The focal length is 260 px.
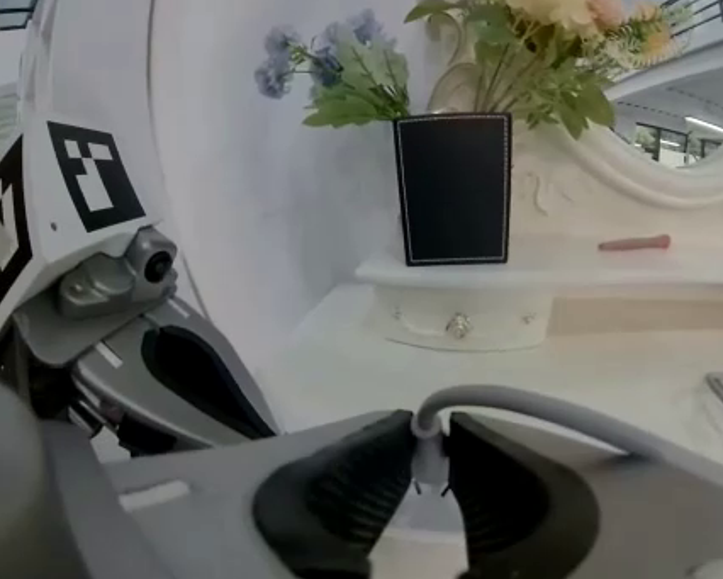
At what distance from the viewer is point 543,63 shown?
0.428ft

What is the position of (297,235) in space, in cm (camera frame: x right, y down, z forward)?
(-11.5, -9.6, 46.5)

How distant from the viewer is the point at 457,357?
0.783ft

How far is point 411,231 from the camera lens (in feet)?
0.676

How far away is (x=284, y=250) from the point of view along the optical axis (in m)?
0.493

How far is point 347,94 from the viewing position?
0.692 ft

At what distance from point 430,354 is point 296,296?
0.350m

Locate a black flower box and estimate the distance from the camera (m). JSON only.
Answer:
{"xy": [453, 187], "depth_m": 0.178}

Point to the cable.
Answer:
[654, 452]

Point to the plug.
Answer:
(425, 472)

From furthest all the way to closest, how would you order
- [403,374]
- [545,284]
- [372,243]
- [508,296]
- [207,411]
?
[372,243]
[403,374]
[508,296]
[545,284]
[207,411]

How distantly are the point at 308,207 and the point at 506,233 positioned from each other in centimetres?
33.5

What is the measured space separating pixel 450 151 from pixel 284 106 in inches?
13.08

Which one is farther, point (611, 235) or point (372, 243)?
point (372, 243)

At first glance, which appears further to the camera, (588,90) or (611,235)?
(611,235)

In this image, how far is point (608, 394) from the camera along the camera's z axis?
0.143 meters

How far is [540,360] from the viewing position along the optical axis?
0.203 m

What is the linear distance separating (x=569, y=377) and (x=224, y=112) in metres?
0.643

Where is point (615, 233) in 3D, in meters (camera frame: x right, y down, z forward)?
(0.302, -0.071, 0.210)

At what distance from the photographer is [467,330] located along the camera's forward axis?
22.3cm
